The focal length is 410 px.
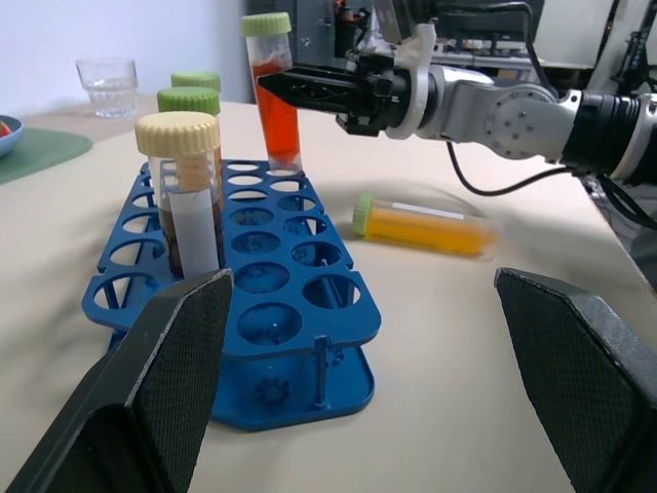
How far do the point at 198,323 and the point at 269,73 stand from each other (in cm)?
26.9

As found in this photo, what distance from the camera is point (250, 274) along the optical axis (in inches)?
8.54

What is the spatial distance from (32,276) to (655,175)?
1.550 feet

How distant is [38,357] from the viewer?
8.51 inches

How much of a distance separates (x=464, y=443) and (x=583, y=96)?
0.284 meters

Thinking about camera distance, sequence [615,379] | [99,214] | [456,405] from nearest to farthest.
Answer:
1. [615,379]
2. [456,405]
3. [99,214]

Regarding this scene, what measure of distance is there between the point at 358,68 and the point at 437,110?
7.7 centimetres

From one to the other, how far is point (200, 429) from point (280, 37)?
0.288 metres

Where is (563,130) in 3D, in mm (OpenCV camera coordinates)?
(186, -94, 318)

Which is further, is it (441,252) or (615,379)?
(441,252)

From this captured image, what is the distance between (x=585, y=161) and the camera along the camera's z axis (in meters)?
0.326

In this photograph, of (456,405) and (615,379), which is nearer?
(615,379)

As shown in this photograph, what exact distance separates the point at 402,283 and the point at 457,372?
0.086 meters

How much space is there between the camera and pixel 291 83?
303 millimetres

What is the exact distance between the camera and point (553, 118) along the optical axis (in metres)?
0.316

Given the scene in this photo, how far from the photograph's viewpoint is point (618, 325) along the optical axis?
2.66 inches

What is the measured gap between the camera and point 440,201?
41.4 centimetres

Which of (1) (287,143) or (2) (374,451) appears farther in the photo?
(1) (287,143)

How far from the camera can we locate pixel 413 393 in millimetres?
206

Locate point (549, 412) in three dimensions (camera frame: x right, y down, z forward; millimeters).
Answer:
(42, 32, 77)

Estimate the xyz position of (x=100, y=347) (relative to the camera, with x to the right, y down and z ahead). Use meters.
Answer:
(-0.130, 0.056, 0.225)

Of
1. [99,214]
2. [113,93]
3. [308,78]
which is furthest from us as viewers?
[113,93]

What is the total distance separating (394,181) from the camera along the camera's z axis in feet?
1.517
